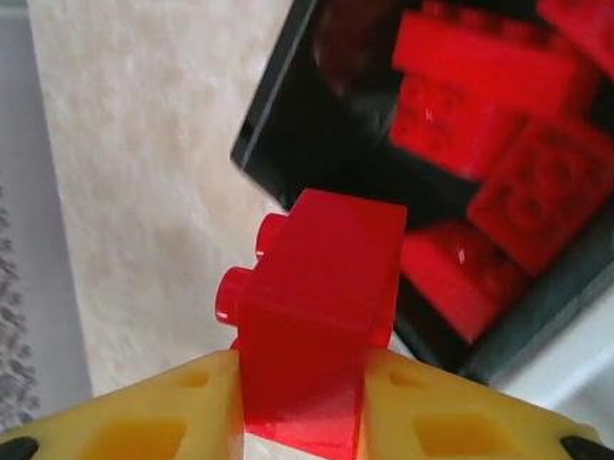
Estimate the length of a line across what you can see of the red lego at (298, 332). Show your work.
Physical size ≈ 4.3 cm
Opposite edges: (268, 437), (338, 195)
Size in the image = √((338 − 268)² + (437 − 195)²) = 252 px
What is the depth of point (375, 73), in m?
0.22
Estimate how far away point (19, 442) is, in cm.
6.3
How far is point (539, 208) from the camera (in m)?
0.19
